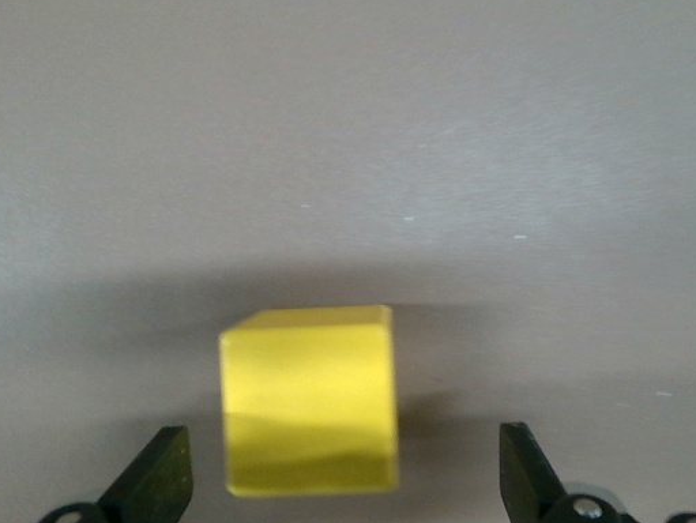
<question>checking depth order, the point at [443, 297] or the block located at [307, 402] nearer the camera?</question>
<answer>the block located at [307, 402]</answer>
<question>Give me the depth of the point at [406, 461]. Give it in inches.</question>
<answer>approximately 7.8 in</answer>
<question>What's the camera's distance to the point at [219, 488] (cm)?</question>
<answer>approximately 20.6 cm</answer>
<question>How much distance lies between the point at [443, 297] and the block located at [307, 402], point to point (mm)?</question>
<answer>approximately 67 mm</answer>
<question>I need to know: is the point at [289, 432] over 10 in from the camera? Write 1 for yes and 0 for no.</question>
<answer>0</answer>
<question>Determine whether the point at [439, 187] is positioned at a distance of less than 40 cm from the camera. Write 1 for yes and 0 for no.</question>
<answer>1</answer>
